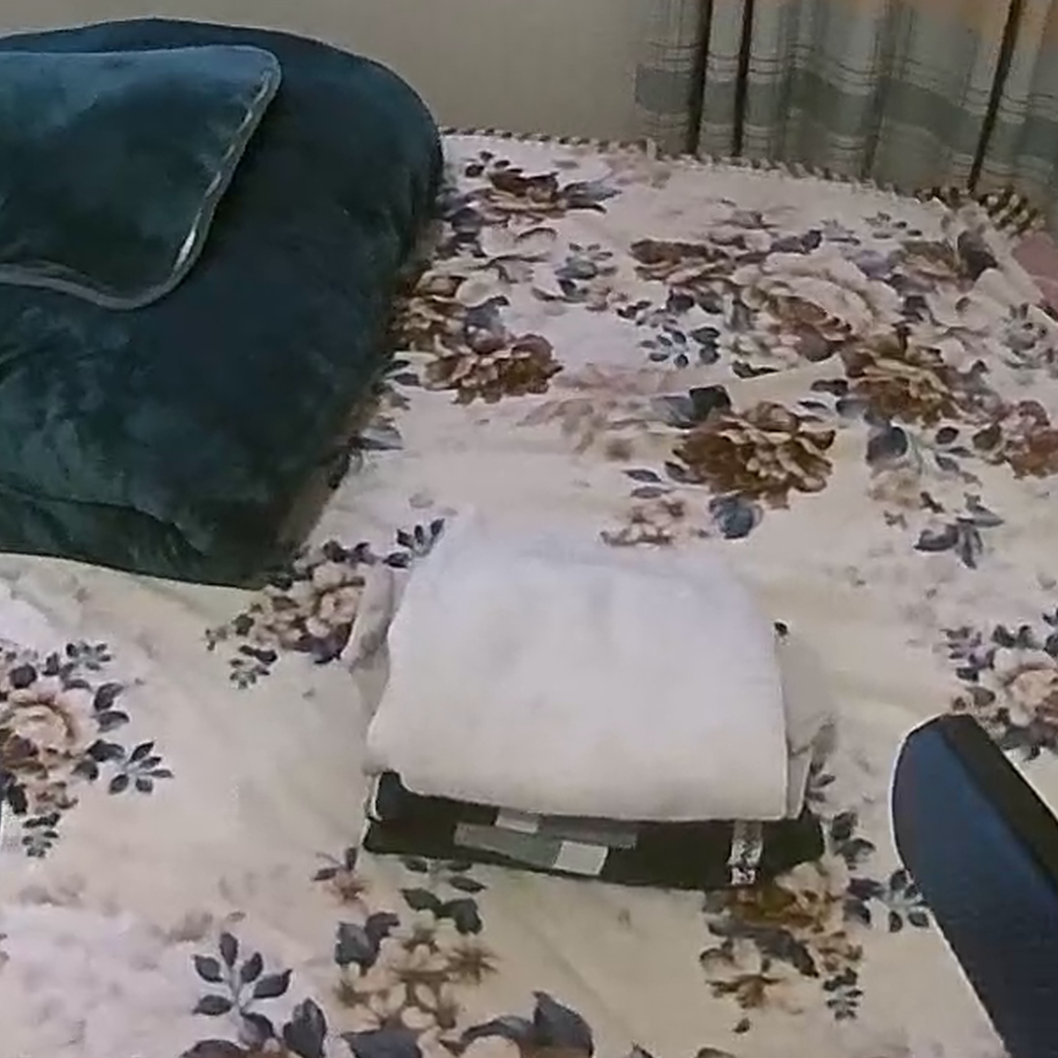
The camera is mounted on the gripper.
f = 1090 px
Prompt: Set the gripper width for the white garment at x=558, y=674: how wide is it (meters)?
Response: 0.246 meters.

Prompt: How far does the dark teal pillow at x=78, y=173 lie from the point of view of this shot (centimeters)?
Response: 103.7 centimeters.

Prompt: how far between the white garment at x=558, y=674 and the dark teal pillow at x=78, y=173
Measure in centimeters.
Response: 71.4 centimeters.

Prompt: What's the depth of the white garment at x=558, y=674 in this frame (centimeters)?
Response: 63.8 centimeters.

